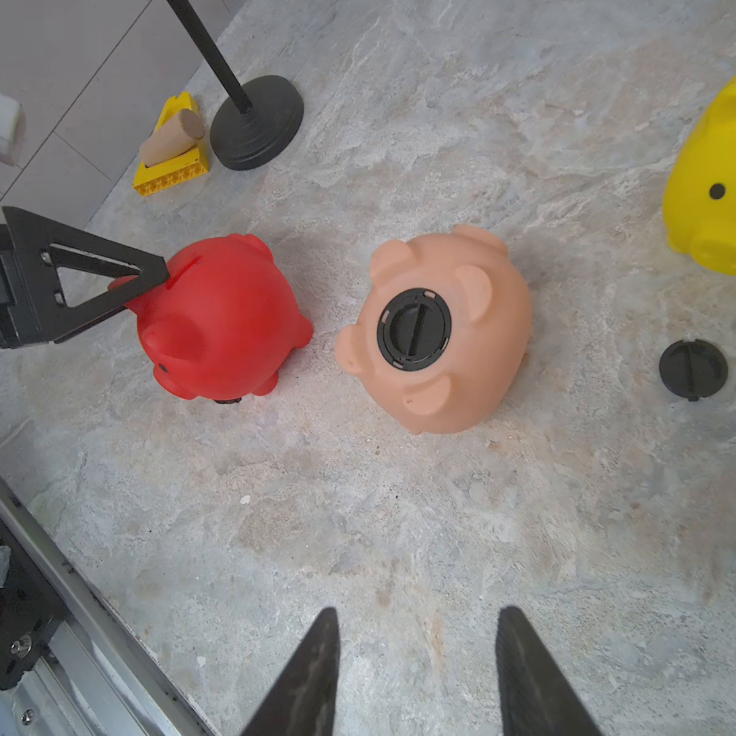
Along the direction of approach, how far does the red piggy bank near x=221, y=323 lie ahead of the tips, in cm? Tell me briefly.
Approx. 22.0 cm.

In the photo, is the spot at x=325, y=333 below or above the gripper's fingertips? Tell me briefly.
The spot at x=325, y=333 appears above the gripper's fingertips in the photo.

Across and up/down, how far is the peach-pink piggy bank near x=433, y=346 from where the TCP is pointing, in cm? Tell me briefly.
Move the gripper 0.7 cm to the right and 0.7 cm up.

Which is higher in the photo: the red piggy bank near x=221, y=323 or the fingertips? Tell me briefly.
The red piggy bank near x=221, y=323 is higher in the photo.

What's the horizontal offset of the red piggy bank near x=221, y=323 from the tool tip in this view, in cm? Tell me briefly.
About 14.2 cm to the left, I think.

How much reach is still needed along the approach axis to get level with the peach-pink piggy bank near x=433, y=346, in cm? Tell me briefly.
14.9 cm or so.

